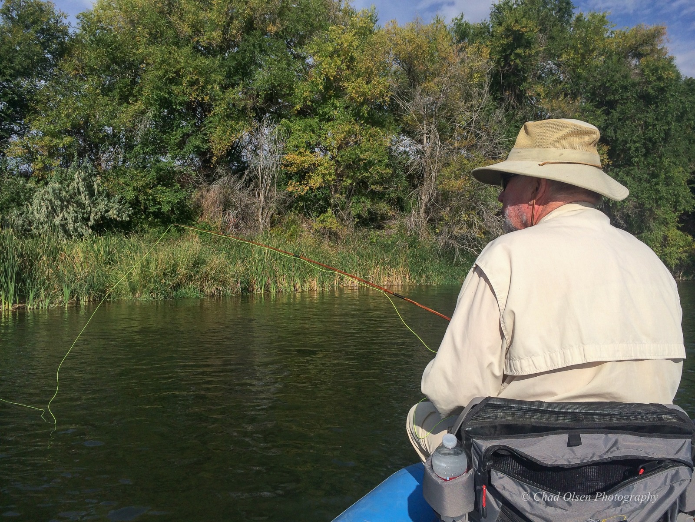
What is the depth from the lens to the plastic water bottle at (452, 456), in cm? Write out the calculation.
Edges: (449, 433), (449, 480)
Actual size across the view ≈ 13.0 cm
Size in the image = 480 - 433 = 47 px
Focal length ≈ 630 px
Depth = focal length · actual size / size in the image = 630 · 13.0 / 47 = 174.3 cm
